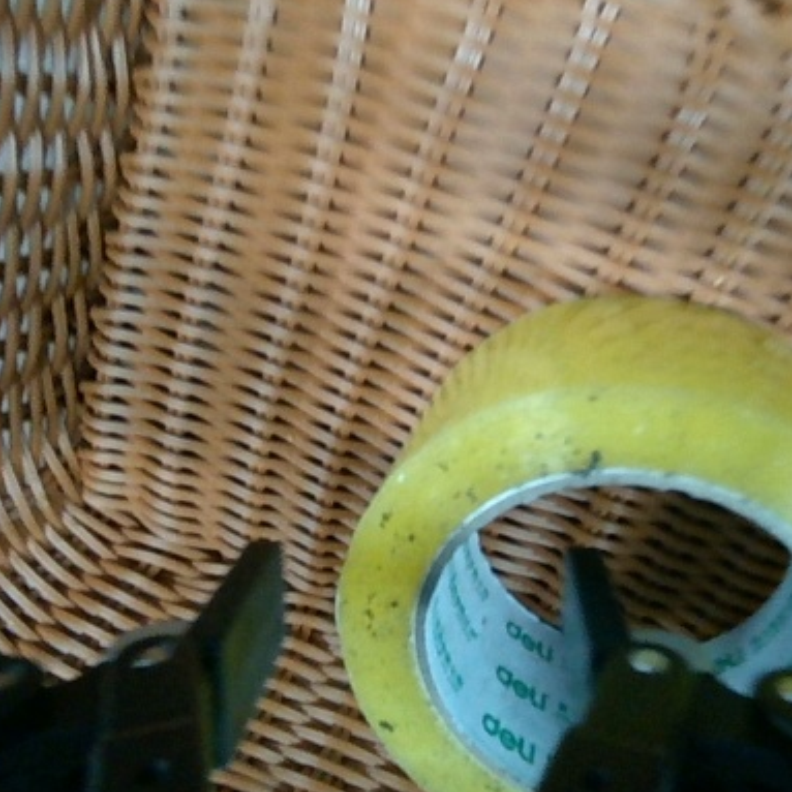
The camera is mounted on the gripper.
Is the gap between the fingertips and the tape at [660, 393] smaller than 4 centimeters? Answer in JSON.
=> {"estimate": false}
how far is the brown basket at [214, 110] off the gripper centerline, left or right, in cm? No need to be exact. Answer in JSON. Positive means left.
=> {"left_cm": 5}
